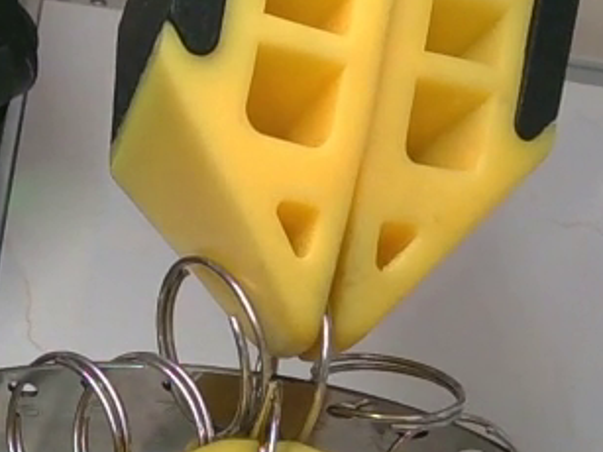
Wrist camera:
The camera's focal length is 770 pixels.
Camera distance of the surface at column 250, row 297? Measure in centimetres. Close to 9.3 centimetres.
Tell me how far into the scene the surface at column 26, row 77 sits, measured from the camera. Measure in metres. Somewhere near 0.379 metres.
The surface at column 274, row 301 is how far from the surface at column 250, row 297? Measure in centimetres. Roughly 0.6 centimetres in a straight line.
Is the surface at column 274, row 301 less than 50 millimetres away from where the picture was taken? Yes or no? no
